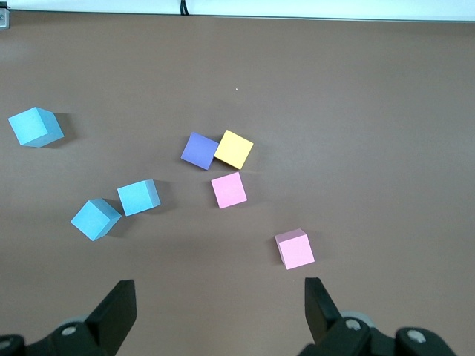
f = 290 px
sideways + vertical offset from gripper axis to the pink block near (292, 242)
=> right: 4.9 inches, down: 4.7 inches
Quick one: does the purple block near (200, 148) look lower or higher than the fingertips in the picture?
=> higher
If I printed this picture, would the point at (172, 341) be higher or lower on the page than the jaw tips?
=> lower
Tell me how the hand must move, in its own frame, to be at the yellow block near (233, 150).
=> right: 0.1 inches, up: 2.7 inches, forward: 17.0 inches
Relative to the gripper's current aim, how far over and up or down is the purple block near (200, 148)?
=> left: 2.5 inches, up: 2.8 inches
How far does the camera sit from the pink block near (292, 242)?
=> 23.1 inches
